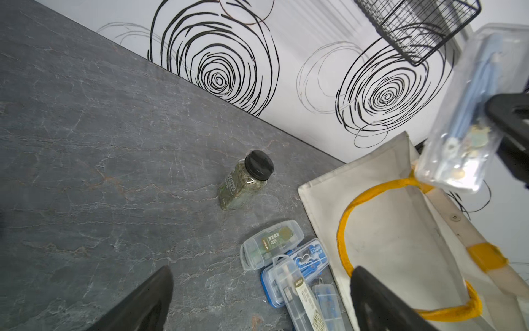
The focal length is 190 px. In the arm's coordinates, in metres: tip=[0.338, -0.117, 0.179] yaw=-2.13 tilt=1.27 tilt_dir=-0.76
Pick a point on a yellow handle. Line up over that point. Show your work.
Yellow handle: at (339, 232)
Where the gripper would land: (175, 313)
Offset right in the image: about 0.251 m
Offset up in the image: about 0.128 m
Image right, in the arm's axes = (cos(yaw), sin(yaw)) = (cos(-2.13), sin(-2.13)) = (-0.531, -0.848)
Image up, in the arm's axes = (-sin(yaw), cos(yaw)) = (0.848, -0.531)
Move = offset right * image right + offset up * image up = 0.251 * (-0.531, -0.848) + 0.128 * (0.848, -0.531) = (-0.025, -0.281) m
New position = tip + move = (0.338, -0.117) + (-0.025, -0.281) = (0.313, -0.398) m
Length of the move = sqrt((-0.025)^2 + (-0.281)^2) = 0.282 m
Lined up to begin with (within 0.02 m)? 0.282 >= 0.02, so no
